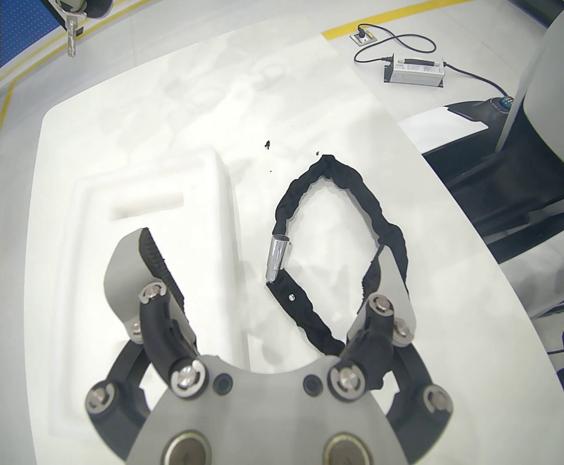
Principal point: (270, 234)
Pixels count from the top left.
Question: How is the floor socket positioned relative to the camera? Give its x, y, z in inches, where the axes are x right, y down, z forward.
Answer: 21.5, -43.8, 44.0

